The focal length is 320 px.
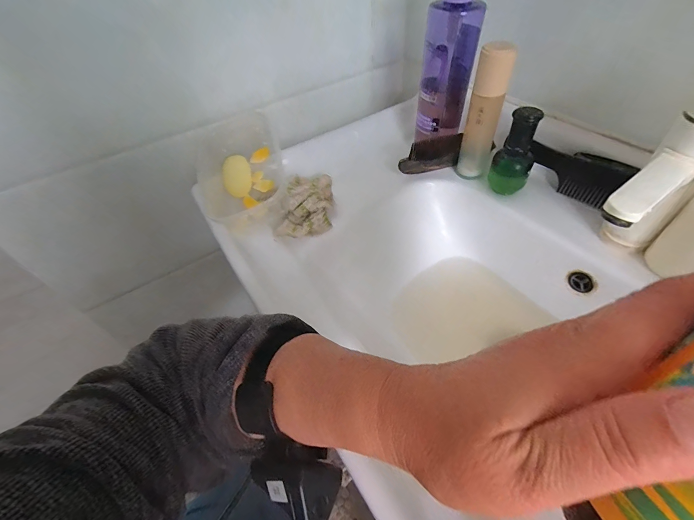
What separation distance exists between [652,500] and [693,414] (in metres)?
0.032

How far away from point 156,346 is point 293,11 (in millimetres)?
506

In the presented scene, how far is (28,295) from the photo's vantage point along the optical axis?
4.019 ft

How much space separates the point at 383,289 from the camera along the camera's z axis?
1.556ft

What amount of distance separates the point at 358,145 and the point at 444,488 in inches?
18.65

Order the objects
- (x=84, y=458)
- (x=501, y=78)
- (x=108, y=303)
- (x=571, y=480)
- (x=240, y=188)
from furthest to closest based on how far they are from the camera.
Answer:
1. (x=108, y=303)
2. (x=240, y=188)
3. (x=501, y=78)
4. (x=84, y=458)
5. (x=571, y=480)

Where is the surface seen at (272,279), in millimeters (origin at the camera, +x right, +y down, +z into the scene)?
(-93, 24, 397)

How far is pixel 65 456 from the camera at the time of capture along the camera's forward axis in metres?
0.172

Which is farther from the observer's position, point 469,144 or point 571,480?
point 469,144

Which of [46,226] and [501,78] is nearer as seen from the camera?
[501,78]

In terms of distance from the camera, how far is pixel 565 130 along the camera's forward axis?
45.1 centimetres

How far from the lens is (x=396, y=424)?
0.466 ft

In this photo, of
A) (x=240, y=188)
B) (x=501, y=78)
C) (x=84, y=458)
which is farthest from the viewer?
(x=240, y=188)

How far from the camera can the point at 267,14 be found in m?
0.459

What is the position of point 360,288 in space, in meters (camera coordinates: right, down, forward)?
(0.020, 0.041, 0.461)

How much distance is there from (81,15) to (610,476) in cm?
37.0

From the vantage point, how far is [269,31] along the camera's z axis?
1.564 feet

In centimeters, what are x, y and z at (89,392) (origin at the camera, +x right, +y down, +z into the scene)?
(-17.5, 9.0, 21.6)

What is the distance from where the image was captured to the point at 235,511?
44.3 centimetres

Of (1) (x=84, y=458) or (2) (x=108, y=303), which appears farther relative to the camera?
(2) (x=108, y=303)

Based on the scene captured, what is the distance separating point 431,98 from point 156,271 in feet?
1.844

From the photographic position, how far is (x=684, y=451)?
0.083 metres

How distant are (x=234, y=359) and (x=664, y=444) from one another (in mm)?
203
